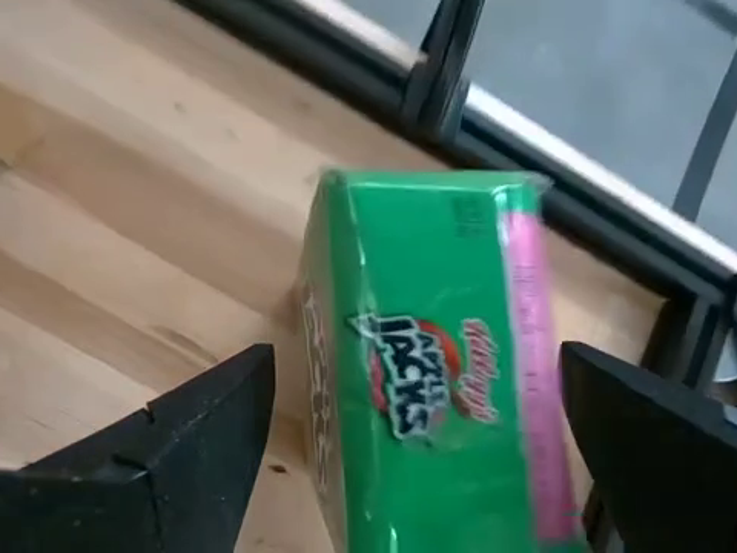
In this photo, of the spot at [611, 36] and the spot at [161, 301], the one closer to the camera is the spot at [161, 301].
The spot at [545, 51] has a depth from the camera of one hundred twenty-two centimetres.
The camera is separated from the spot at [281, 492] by nineteen centimetres.
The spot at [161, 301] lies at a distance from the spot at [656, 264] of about twenty-one centimetres.
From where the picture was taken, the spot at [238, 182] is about twenty centimetres away.
